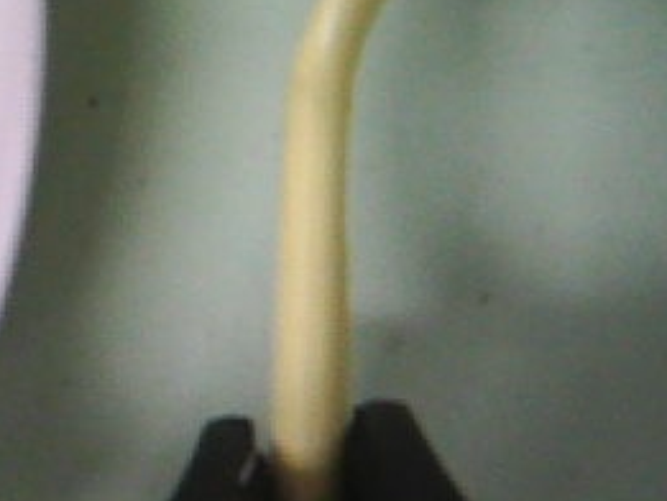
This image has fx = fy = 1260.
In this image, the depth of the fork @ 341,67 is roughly 12.5 centimetres.
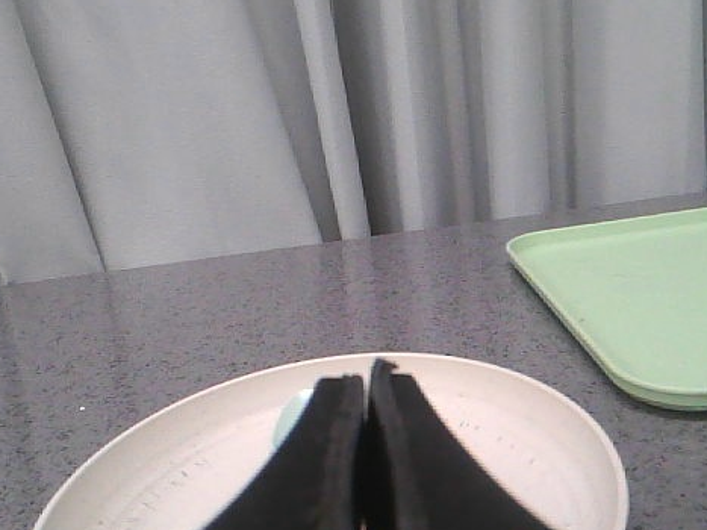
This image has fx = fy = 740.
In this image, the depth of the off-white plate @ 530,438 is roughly 29.7 centimetres.
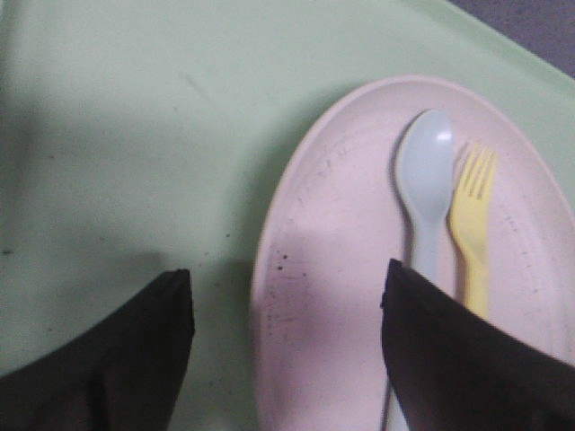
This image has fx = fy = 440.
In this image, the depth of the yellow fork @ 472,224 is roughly 21.6 centimetres.
